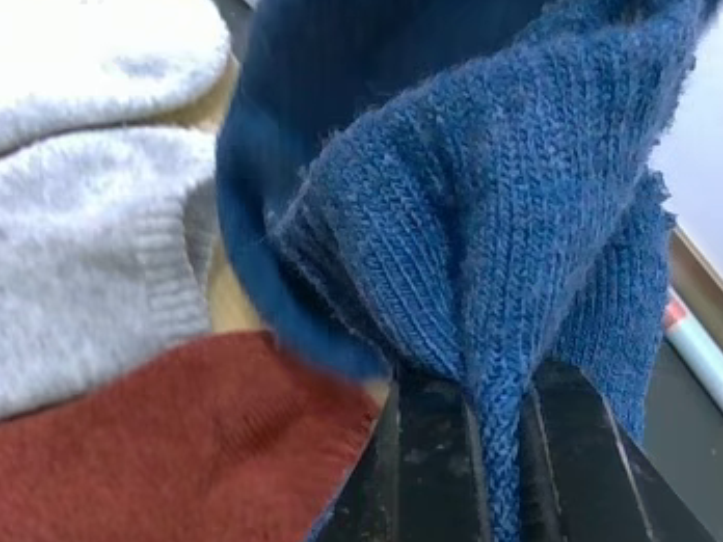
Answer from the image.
### Hey, which is nearer the camera, the surface at (x=125, y=96) or the surface at (x=3, y=327)?
Pretty sure it's the surface at (x=3, y=327).

### Depth-wise, the surface at (x=210, y=468) or the blue sock at (x=514, y=192): which comes first?
Pretty sure it's the blue sock at (x=514, y=192).

### What's the z-distance of the surface at (x=588, y=370) from the camera?
The camera is 99 millimetres from the surface at (x=588, y=370).

### What depth would a depth sensor at the camera report for the surface at (x=269, y=77)?
Roughly 197 millimetres from the viewpoint.

